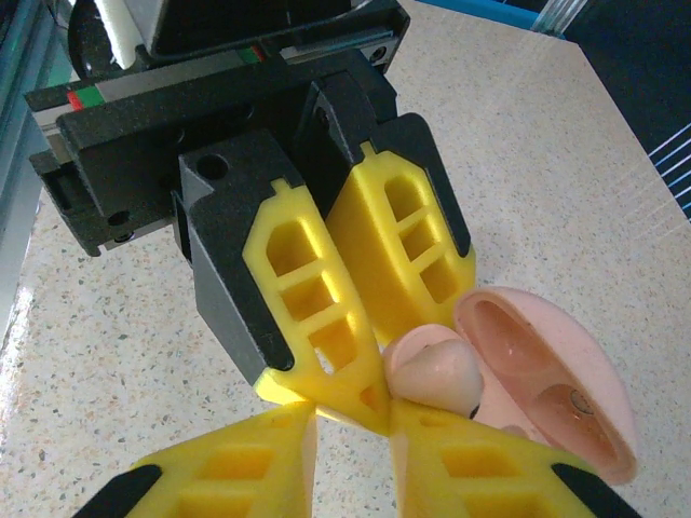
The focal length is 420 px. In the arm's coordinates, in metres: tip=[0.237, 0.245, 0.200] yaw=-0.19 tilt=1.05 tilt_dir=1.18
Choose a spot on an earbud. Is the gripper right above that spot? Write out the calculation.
Earbud: at (434, 372)
Spot straight below the gripper: (353, 420)
Offset right in the image: about 0.010 m
Offset up in the image: about 0.006 m
Image right, in the arm's axes = (cos(yaw), sin(yaw)) = (cos(-0.19), sin(-0.19)) = (0.982, -0.189)
Image up, in the arm's axes = (-sin(yaw), cos(yaw)) = (0.189, 0.982)
Move = offset right * image right + offset up * image up = 0.010 * (0.982, -0.189) + 0.006 * (0.189, 0.982) = (0.011, 0.004) m
Target = tip + move = (0.237, 0.245) + (0.011, 0.004) = (0.248, 0.249) m
Distance to move = sqrt(0.011^2 + 0.004^2) = 0.012 m
Lined up (within 0.02 m)? 0.012 < 0.02, so yes
